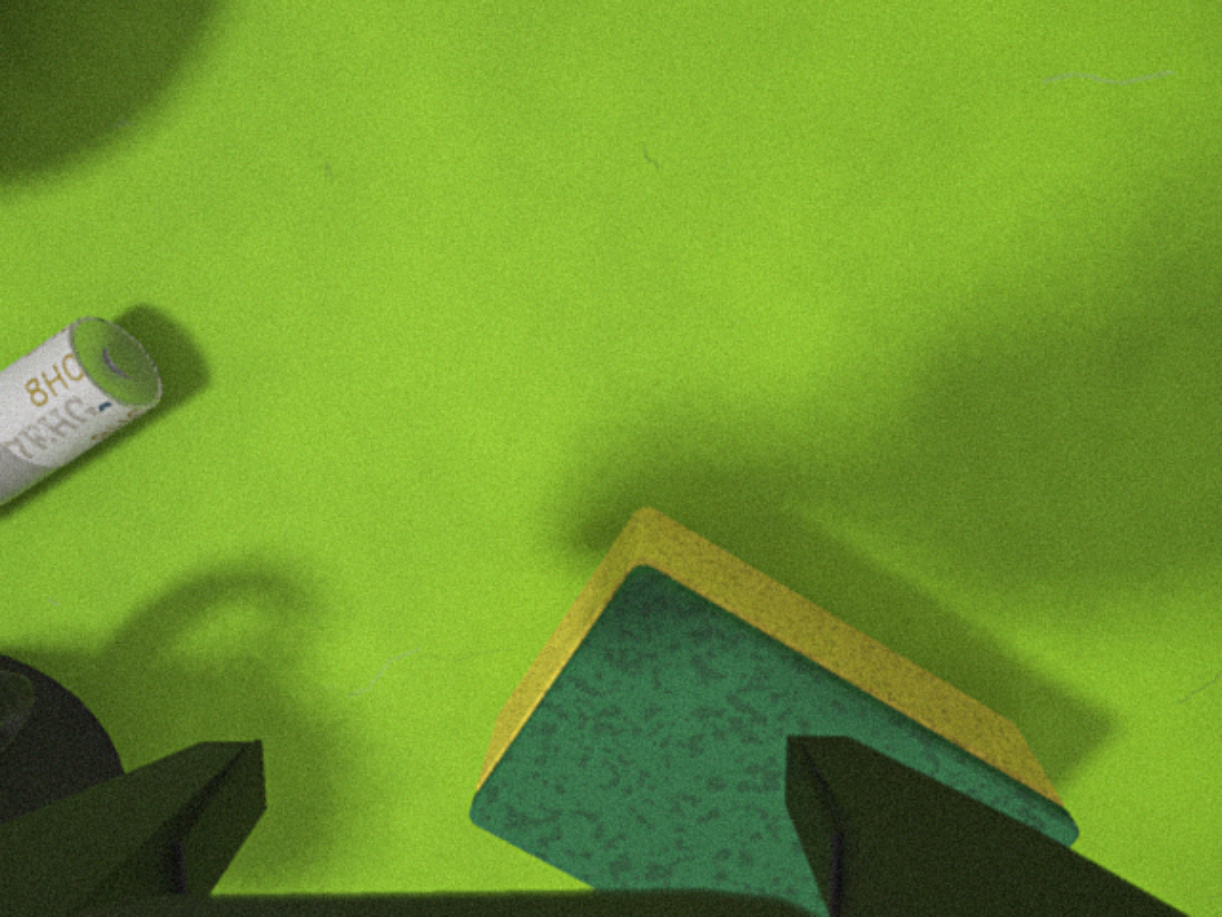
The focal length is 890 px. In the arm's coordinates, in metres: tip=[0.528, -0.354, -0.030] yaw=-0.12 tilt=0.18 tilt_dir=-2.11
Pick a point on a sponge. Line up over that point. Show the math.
Sponge: pixel (705, 721)
Where the gripper would land: (572, 567)
Error right in the image ≈ 0.029 m
Error up in the image ≈ -0.014 m
Image right, in the arm's axes = (cos(yaw), sin(yaw)) = (cos(-0.12), sin(-0.12)) = (0.993, -0.120)
Image up, in the arm's axes = (-sin(yaw), cos(yaw)) = (0.120, 0.993)
Move = error right · image right + error up · image up = 0.029 · (0.993, -0.120) + (-0.014) · (0.120, 0.993) = (0.027, -0.017) m
Goal = tip + move = (0.528, -0.354) + (0.027, -0.017) = (0.555, -0.371) m
Length of the move = √(0.027² + (-0.017)²) = 0.032 m
Lined up to begin with (within 0.02 m)? 0.032 ≥ 0.02, so no
